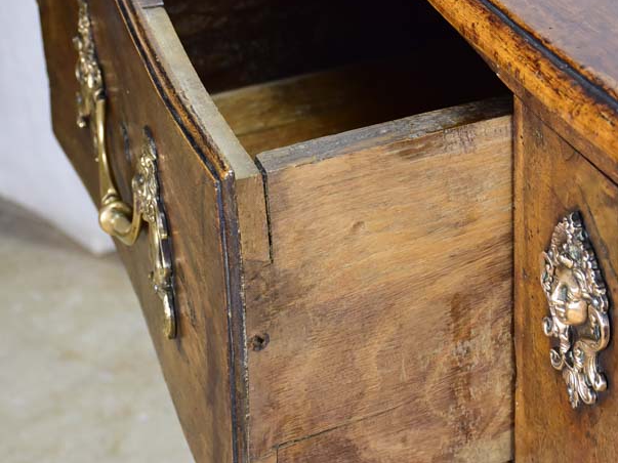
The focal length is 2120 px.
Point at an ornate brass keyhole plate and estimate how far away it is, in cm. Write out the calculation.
Pixel: (575, 308)
Edges: (567, 216), (583, 403)
Apparent size = sqrt((583 - 567)**2 + (403 - 216)**2) = 188 px
Real size ~ 8.6 cm
Depth = focal length * real size / apparent size = 2120 * 8.6 / 188 = 97.0 cm
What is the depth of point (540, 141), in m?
0.987
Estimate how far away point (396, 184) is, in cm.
99.8
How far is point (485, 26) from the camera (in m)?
0.959
